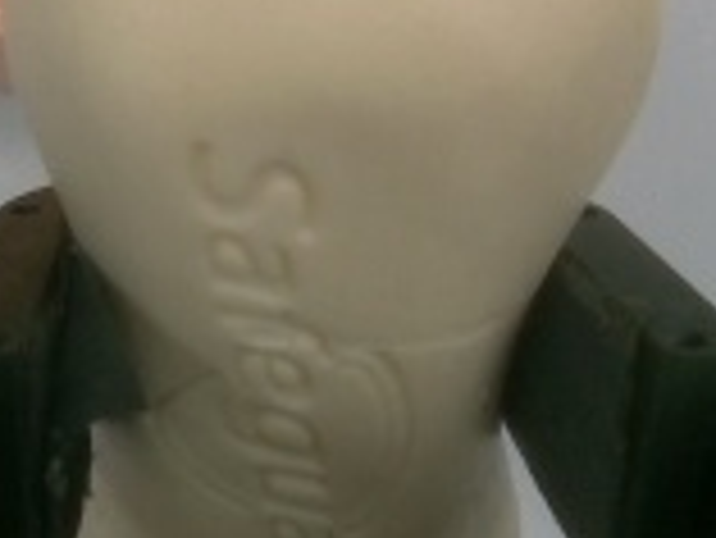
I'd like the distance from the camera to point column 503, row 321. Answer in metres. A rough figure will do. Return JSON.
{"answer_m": 0.09}
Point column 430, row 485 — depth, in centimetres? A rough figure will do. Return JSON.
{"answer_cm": 9}
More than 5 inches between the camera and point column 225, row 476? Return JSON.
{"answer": false}
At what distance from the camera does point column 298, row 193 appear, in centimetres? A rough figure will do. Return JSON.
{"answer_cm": 8}
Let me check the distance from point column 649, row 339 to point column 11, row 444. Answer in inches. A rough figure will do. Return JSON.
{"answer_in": 2}
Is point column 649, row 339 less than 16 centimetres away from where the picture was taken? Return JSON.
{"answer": true}
